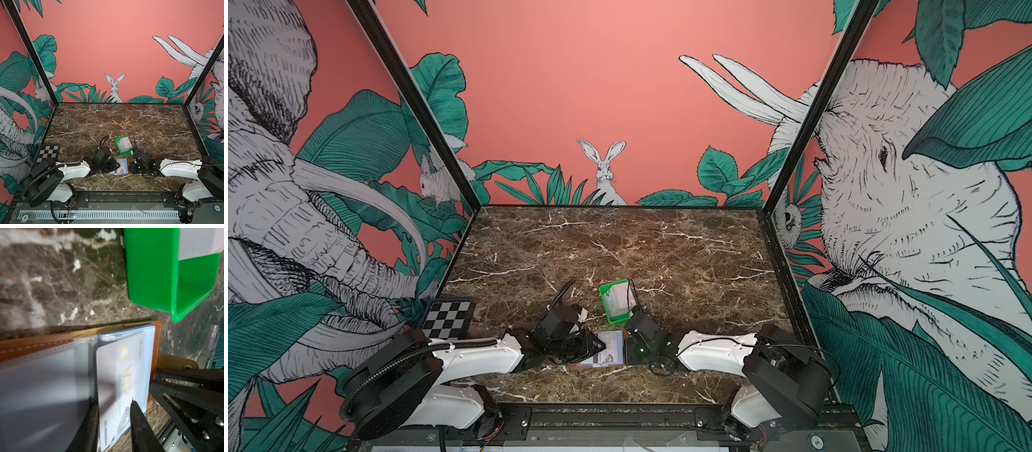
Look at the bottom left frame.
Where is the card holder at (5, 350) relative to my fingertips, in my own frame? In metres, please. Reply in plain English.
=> Estimate: 0.047 m left, 0.057 m up and 0.013 m back.
